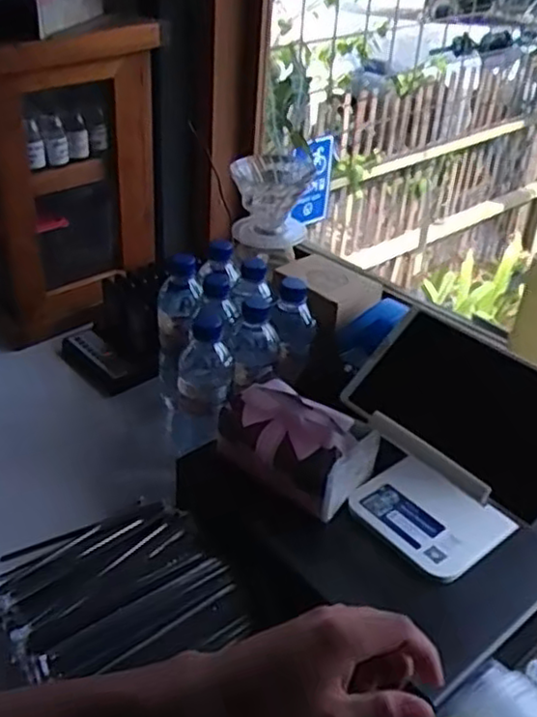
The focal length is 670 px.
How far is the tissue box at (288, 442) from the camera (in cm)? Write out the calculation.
Opposite edges: (229, 402), (363, 484)
Real span: about 16.0 cm
Apparent span = sqrt((363 - 229)^2 + (484 - 402)^2) = 157 px
Depth = focal length * real span / apparent span = 670 * 16.0 / 157 = 68.3 cm
